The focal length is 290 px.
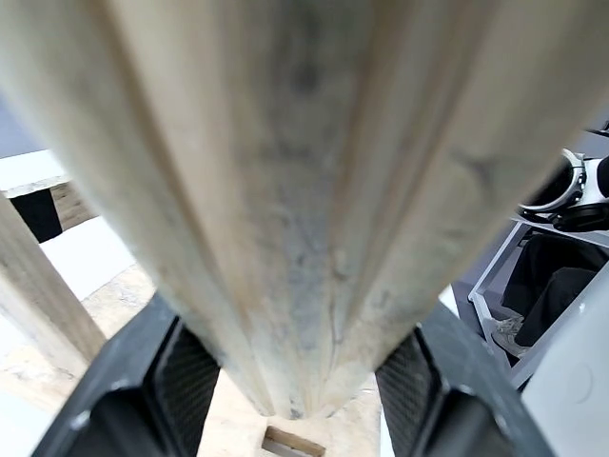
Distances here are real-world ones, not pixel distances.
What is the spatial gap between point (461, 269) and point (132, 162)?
0.171 feet

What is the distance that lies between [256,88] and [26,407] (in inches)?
10.18

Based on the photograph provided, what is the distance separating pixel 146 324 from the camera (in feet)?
0.202

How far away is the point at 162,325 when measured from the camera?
0.062m

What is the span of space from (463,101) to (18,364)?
0.296 metres

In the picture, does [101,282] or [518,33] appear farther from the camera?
[101,282]

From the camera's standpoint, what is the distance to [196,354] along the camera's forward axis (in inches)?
2.61

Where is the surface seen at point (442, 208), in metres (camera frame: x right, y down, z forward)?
(0.019, -0.005, 0.039)

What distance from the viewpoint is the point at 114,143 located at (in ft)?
0.115

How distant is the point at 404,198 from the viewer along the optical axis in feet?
0.126

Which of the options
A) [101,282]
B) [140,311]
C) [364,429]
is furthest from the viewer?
[101,282]

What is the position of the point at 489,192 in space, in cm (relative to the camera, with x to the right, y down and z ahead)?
(2.4, -0.7, 3.8)

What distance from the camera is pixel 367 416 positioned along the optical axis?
0.733 feet

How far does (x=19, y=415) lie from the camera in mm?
175

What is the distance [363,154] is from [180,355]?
5.5 centimetres

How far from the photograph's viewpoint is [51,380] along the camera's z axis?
19.7 centimetres

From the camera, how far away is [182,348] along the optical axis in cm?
6.2

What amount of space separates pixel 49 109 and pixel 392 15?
0.126 feet

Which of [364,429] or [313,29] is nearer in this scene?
[313,29]

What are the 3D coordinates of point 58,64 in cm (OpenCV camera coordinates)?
(-2.7, -1.9, 3.1)

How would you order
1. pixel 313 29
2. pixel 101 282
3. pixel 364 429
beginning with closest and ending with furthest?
1. pixel 313 29
2. pixel 364 429
3. pixel 101 282

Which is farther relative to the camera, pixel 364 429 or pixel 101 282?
pixel 101 282
